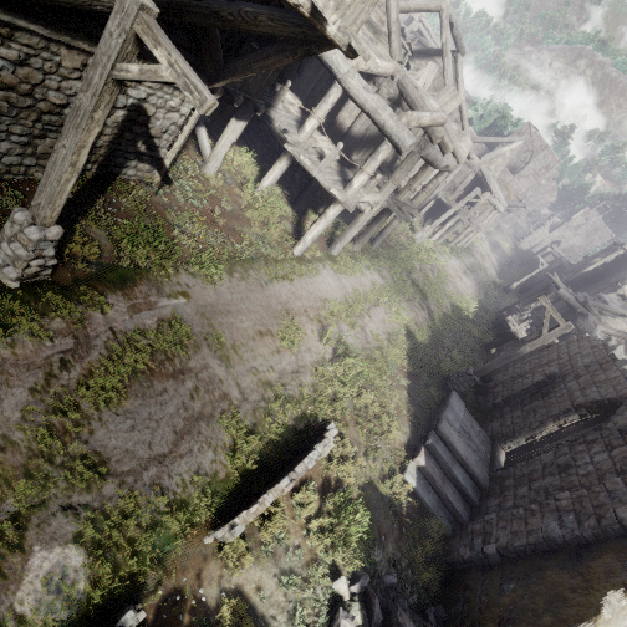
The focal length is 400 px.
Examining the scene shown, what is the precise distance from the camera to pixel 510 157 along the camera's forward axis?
36262 mm

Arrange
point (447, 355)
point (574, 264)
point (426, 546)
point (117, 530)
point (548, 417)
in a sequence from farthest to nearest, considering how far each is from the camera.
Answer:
point (574, 264) → point (447, 355) → point (548, 417) → point (426, 546) → point (117, 530)

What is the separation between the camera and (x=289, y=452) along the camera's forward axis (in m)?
8.38

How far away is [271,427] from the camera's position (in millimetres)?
8206

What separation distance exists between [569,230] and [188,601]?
7884 centimetres

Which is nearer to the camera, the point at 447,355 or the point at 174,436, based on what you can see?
the point at 174,436

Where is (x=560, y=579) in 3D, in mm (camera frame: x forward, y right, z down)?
(7708, 4818, 5232)

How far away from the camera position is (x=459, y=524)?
11129 millimetres

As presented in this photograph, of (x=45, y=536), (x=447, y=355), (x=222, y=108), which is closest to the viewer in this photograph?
(x=45, y=536)

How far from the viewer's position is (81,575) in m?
4.75

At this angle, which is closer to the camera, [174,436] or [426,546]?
[174,436]

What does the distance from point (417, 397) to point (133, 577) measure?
35.5 feet

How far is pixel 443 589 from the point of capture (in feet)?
30.3

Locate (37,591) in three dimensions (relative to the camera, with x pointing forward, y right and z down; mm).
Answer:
(4367, -3364, 3390)

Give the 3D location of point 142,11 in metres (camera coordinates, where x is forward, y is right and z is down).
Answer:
(4.62, -1.92, -3.33)

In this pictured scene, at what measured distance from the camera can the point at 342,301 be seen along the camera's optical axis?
44.6 feet

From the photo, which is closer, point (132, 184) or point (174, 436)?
point (174, 436)

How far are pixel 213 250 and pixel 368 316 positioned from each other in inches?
252

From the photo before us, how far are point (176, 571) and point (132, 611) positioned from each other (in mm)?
1020

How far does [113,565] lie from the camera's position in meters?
5.06

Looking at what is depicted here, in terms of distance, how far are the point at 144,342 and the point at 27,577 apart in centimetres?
402

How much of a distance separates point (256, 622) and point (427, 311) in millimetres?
16075

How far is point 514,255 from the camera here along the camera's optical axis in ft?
217
